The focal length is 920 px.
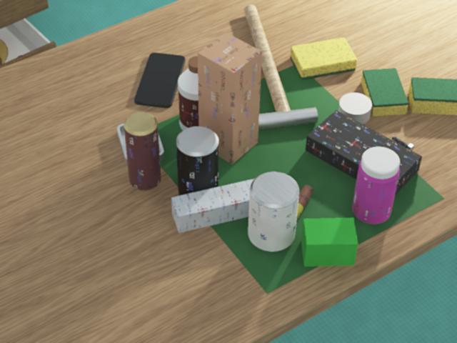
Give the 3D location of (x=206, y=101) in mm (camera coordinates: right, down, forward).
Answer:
(-36, -115, 1508)

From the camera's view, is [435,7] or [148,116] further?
[435,7]

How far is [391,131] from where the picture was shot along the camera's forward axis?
1627 millimetres

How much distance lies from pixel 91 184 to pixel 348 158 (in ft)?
1.405

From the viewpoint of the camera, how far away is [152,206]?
1.500m

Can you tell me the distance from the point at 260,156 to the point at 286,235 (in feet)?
0.688

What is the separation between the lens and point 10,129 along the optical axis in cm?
162.0

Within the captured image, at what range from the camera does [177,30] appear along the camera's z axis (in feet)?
5.963

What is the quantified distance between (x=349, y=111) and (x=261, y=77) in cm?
19.6

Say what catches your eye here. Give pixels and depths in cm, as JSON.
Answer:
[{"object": "box", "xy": [230, 94], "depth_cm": 145.6}, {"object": "sponge", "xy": [323, 58], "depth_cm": 171.8}]

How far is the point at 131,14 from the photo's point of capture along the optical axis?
333.7 centimetres

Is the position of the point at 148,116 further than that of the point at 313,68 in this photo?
No

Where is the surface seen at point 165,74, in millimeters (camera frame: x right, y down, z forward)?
(-117, -180, 1713)

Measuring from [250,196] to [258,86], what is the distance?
0.216m

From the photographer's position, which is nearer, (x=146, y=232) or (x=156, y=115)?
(x=146, y=232)

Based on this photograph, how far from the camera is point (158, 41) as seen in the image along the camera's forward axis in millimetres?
1794

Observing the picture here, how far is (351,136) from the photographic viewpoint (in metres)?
1.563

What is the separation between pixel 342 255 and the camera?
1.400 meters
